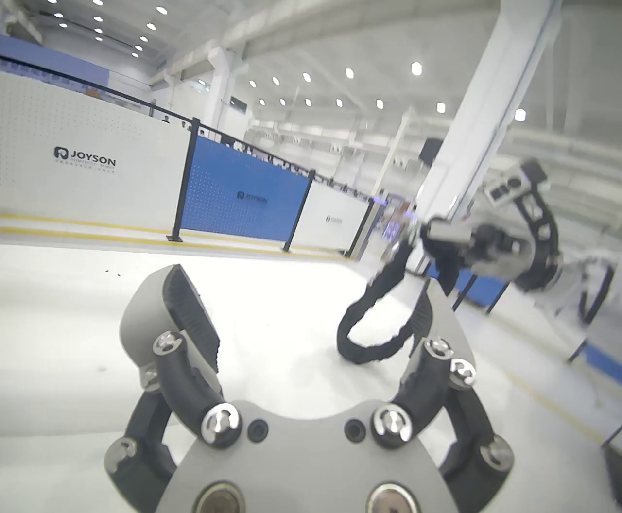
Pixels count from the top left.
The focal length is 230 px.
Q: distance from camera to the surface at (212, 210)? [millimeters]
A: About 2542 mm from the camera.
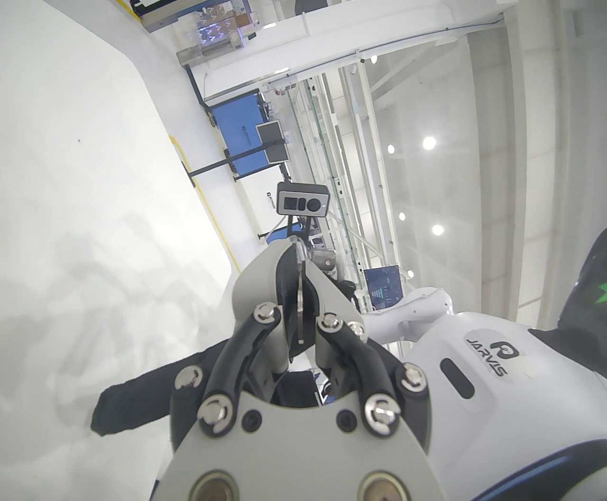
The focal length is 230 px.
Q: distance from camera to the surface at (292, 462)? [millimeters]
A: About 50 mm from the camera.
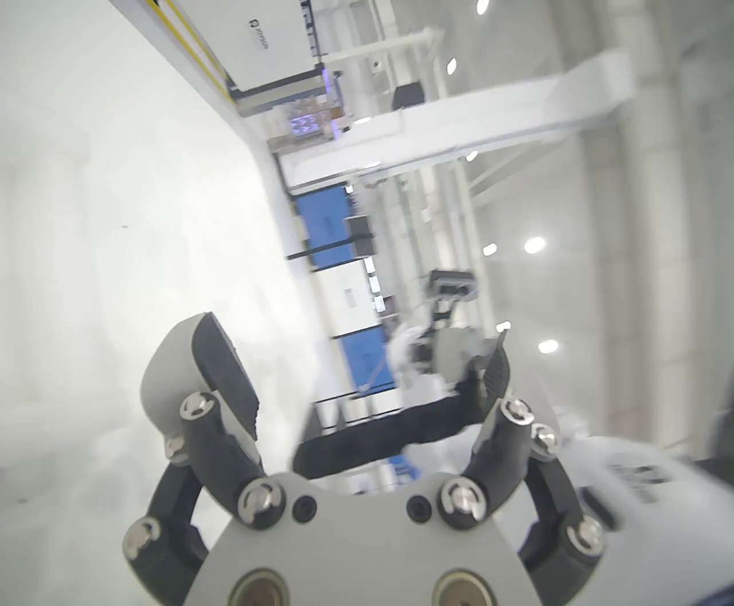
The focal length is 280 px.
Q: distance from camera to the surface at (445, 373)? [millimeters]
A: About 290 mm from the camera.
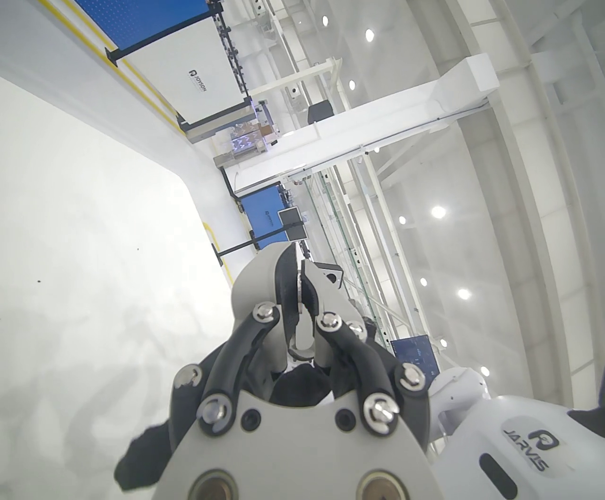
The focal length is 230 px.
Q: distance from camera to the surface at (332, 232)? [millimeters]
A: About 6385 mm from the camera.
